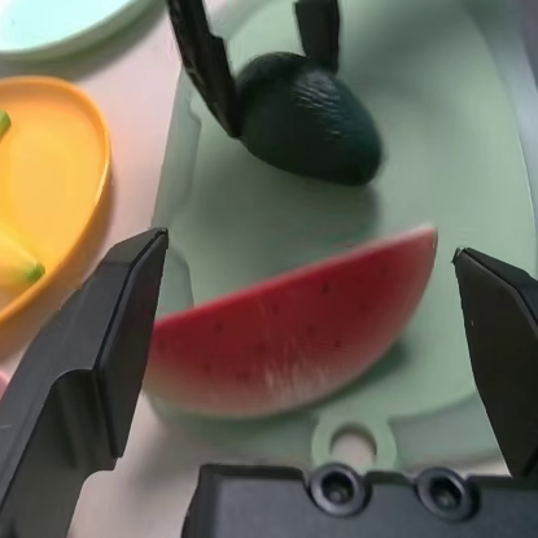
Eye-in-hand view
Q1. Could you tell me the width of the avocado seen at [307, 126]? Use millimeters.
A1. approximately 76 millimeters

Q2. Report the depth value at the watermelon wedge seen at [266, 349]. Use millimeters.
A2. approximately 193 millimeters

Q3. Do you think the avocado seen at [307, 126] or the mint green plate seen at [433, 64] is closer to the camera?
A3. the avocado

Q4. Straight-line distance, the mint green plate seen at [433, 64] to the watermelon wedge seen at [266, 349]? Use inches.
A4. approximately 8.3 inches

